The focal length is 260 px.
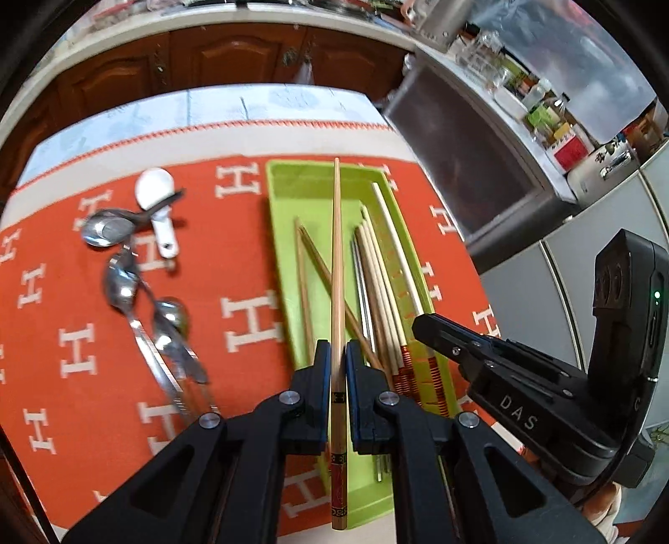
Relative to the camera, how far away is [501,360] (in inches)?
4.03

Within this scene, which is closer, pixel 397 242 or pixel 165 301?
pixel 165 301

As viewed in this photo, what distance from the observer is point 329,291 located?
0.230 meters

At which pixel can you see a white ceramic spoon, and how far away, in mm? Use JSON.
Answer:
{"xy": [157, 197], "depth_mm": 199}

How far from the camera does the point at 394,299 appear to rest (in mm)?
240

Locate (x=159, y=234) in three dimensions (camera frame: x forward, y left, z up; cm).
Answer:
(17.7, 14.6, 4.1)

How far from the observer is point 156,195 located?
0.199 m

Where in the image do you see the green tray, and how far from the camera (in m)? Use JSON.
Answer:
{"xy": [301, 188], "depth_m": 0.246}

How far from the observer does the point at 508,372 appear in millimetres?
92

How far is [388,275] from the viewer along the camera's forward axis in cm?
24.8

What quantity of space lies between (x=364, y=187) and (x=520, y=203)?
476mm

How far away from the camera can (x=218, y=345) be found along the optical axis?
0.186m

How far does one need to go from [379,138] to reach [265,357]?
0.345 m

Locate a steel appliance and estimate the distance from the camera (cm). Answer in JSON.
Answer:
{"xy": [481, 168], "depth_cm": 55.1}

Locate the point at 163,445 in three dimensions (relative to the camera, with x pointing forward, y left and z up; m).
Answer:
(0.139, 0.134, -0.127)

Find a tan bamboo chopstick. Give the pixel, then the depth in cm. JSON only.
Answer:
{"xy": [337, 251], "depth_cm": 15.1}

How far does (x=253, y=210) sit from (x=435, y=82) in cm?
74.9

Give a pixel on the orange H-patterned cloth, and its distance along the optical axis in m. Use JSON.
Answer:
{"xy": [251, 322], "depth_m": 0.201}

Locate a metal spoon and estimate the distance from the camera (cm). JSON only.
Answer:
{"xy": [121, 285], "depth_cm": 16.1}

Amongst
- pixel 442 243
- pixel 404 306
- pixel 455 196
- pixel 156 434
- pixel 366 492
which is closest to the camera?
pixel 156 434

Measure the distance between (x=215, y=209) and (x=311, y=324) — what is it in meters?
0.145

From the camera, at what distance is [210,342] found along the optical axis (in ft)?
0.604

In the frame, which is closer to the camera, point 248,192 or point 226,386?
point 226,386
